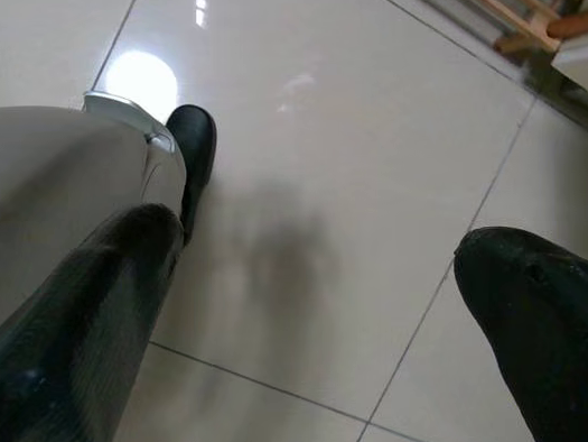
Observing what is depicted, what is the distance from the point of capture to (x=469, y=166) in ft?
2.203

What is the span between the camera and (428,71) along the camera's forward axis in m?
0.625

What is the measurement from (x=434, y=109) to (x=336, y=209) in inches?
7.85

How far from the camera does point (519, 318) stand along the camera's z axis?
80 mm

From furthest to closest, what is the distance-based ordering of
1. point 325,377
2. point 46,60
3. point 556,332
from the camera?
1. point 325,377
2. point 46,60
3. point 556,332

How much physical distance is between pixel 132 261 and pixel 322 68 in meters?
0.567

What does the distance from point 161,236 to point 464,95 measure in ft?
2.100

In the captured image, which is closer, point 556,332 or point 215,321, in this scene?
point 556,332

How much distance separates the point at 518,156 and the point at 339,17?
0.340m

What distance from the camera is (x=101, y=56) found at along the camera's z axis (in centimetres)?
54.8

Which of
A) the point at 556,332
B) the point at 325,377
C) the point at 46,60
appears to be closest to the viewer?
the point at 556,332

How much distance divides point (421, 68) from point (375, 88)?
0.233ft

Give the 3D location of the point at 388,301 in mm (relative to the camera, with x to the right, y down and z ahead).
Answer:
(138, 118, 678)

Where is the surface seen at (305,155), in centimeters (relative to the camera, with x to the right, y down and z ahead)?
(1.5, -9.0, 61.4)

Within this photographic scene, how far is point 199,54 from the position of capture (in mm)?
569

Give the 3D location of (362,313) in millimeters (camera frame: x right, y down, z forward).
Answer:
(99, 135, 671)

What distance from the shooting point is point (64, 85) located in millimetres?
545

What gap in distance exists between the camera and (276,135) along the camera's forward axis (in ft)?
1.975

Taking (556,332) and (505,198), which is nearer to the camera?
(556,332)

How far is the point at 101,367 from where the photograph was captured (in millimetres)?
67

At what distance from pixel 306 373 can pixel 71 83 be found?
19.82 inches

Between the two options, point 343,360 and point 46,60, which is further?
point 343,360

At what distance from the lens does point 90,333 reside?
0.204ft
